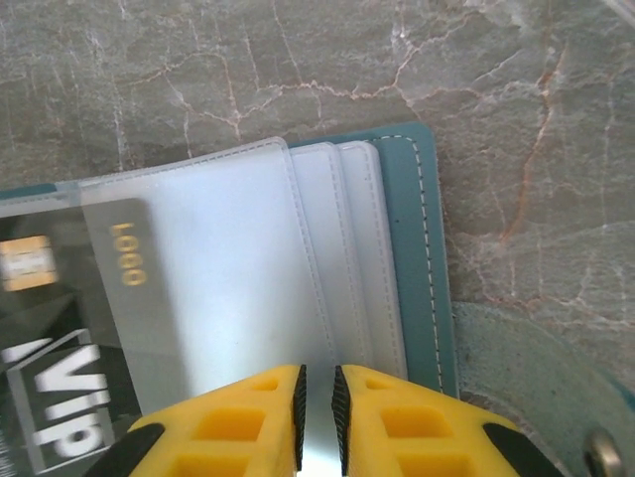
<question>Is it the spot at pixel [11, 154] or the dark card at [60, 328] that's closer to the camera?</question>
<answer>the dark card at [60, 328]</answer>
